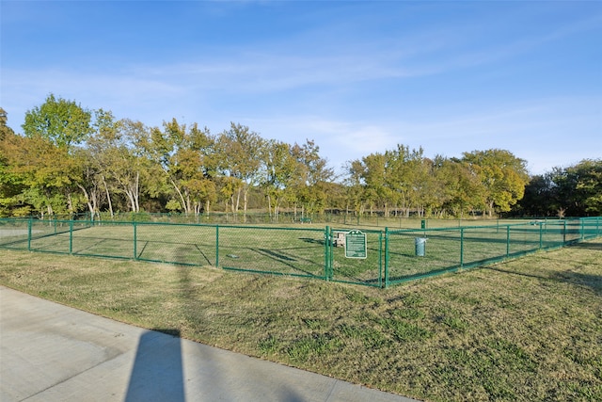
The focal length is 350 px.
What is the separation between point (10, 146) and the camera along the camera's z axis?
3328 cm

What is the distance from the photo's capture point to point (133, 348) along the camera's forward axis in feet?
14.9

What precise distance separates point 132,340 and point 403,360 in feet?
11.8

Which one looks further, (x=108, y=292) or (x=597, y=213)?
(x=597, y=213)

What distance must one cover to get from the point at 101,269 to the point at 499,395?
10186 mm

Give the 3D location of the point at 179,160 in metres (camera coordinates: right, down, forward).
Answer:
(-13.98, -4.64, 40.34)

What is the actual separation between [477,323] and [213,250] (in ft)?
36.7

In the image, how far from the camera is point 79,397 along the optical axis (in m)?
3.42

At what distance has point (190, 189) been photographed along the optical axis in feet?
136

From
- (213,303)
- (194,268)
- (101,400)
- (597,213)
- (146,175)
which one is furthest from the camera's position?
(597,213)

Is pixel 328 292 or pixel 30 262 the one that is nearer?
pixel 328 292

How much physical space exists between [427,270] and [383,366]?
6.72 meters

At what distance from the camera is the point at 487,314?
5.95 meters

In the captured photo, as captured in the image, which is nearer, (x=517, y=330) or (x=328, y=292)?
(x=517, y=330)

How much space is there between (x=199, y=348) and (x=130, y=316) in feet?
6.44

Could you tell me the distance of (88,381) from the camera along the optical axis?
3.73 m

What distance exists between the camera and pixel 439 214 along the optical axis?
6097cm

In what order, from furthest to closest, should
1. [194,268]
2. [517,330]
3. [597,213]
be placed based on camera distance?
[597,213] → [194,268] → [517,330]

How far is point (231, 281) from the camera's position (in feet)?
27.8

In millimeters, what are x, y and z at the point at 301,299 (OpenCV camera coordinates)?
(9, 1932, 6875)

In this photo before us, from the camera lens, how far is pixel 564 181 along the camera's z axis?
60.7m

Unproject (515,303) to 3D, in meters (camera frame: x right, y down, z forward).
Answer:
(4.06, 1.94, 6.63)

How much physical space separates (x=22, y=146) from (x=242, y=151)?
21.6 meters
